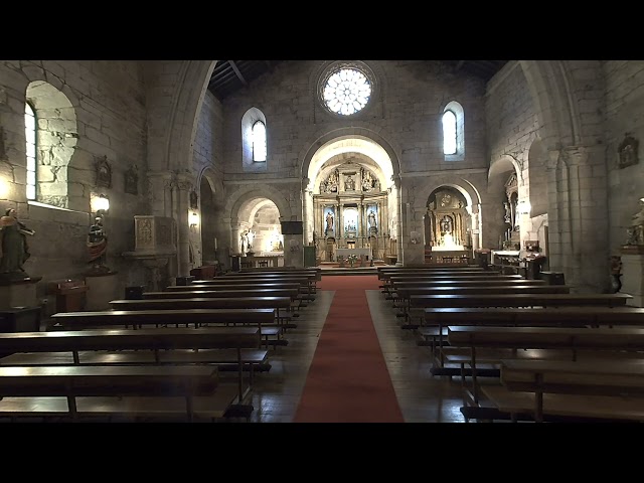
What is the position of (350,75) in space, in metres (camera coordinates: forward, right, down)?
(17.47, 1.31, -7.57)

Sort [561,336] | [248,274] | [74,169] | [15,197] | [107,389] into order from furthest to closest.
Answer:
[248,274] → [74,169] → [15,197] → [561,336] → [107,389]

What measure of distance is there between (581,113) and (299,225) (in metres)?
10.2

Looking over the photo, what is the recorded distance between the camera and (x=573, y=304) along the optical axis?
4.67m

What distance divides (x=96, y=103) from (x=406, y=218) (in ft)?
38.6

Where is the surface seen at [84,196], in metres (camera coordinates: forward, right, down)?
(8.31, -5.18, -0.97)

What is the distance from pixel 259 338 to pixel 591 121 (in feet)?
32.5

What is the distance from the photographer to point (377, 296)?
9789mm

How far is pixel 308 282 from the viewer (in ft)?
29.1

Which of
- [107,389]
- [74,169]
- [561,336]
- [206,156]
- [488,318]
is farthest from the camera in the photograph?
[206,156]

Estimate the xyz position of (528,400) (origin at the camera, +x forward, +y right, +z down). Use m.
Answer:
(2.43, 1.31, 1.01)

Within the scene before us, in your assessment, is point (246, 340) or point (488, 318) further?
point (488, 318)

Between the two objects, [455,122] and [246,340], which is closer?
[246,340]

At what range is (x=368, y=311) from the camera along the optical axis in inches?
304

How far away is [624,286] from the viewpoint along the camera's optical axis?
295 inches

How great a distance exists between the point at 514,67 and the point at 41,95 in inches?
551

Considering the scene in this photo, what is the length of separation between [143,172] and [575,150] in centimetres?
1107

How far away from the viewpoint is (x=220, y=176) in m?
16.9

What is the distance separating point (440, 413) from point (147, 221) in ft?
26.2

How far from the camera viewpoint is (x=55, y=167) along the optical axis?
26.2 feet

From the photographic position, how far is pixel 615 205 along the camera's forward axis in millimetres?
8672

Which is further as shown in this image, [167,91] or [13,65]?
[167,91]

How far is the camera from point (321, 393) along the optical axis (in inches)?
134
